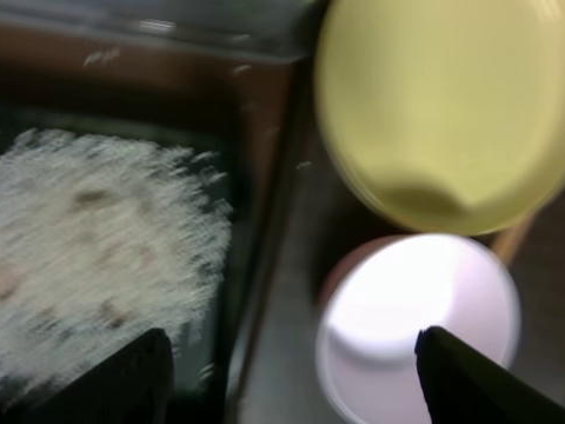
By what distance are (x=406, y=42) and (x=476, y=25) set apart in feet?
0.16

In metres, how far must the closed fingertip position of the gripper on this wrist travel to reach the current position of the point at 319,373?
0.18

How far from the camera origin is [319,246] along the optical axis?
0.24m

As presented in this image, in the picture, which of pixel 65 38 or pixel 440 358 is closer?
pixel 440 358

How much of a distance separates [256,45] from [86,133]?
0.340 ft

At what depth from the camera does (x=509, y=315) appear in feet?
0.74

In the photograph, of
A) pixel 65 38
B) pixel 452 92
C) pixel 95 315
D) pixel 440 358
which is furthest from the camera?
pixel 452 92

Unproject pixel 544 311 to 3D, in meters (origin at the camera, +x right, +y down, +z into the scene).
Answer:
(0.198, 0.075, 0.281)

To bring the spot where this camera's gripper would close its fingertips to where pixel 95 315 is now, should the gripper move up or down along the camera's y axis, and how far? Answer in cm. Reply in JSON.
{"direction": "down", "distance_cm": 2.5}

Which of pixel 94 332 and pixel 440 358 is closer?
pixel 440 358

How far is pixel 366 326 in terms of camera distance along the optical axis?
254mm

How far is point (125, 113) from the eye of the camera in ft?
0.69

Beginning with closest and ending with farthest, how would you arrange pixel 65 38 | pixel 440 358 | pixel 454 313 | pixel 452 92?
pixel 440 358 → pixel 65 38 → pixel 452 92 → pixel 454 313

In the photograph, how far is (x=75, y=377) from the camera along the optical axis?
224 mm

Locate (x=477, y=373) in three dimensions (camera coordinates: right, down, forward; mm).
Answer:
(35, 29, 68)

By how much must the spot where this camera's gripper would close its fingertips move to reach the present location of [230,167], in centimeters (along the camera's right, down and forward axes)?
(-3.2, -5.9, 12.8)

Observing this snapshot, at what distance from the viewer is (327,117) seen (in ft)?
0.74

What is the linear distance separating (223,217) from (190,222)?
0.02 meters

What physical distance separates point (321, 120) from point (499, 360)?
0.612 ft

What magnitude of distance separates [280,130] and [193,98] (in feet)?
0.17

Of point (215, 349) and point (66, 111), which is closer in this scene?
point (66, 111)

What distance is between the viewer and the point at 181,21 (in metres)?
0.20

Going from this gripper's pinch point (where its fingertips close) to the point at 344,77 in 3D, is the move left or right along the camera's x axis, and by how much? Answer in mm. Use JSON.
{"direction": "right", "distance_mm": 35}

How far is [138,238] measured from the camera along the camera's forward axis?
215 mm

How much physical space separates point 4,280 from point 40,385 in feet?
0.21

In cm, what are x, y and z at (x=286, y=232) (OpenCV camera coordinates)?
(0.3, 1.3, 23.4)

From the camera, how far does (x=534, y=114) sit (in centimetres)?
24.9
